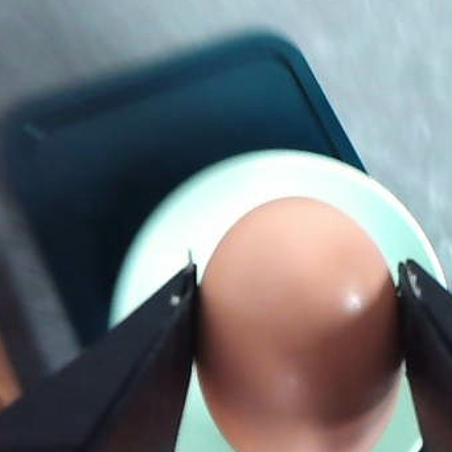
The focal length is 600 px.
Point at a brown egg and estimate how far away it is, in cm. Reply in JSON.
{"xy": [300, 350], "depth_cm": 10.5}
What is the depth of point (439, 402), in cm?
9.5
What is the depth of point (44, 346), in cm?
25.9
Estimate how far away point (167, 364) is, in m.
0.10
